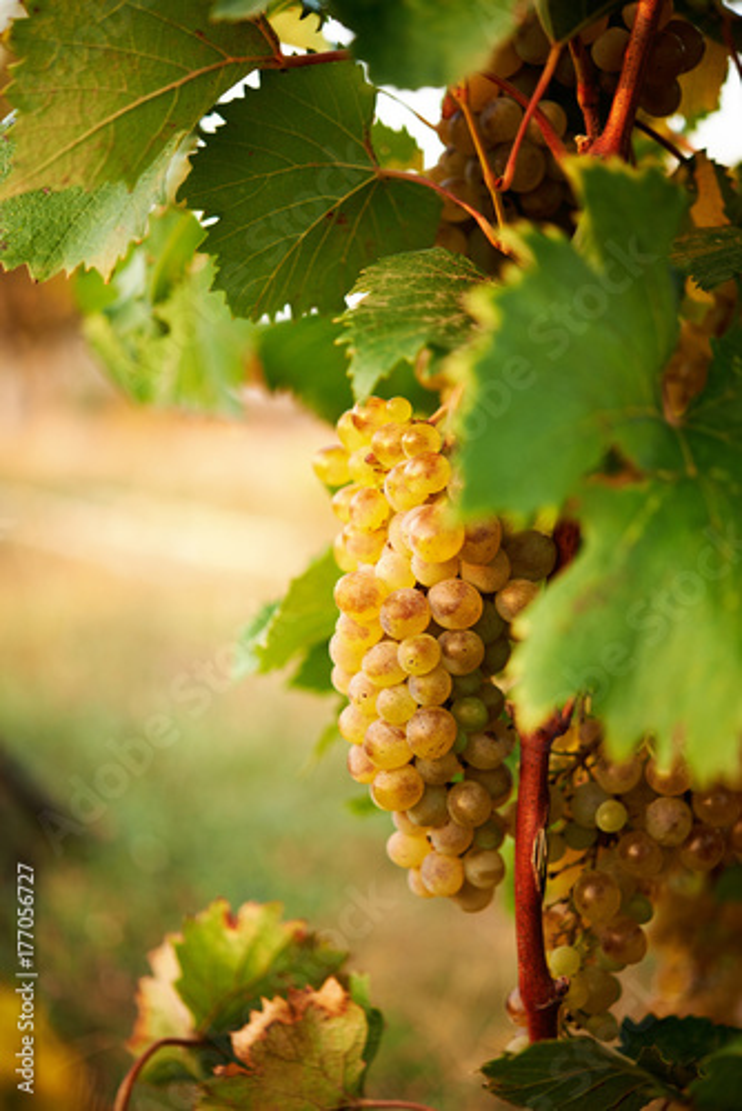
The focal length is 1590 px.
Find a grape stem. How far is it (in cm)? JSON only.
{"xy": [534, 878], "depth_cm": 50.0}
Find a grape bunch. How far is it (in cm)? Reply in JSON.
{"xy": [425, 647], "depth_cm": 50.2}
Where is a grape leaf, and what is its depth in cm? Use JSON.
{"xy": [572, 343], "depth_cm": 40.3}
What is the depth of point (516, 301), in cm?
40.4
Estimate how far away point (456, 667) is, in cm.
50.5
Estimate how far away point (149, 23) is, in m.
0.521
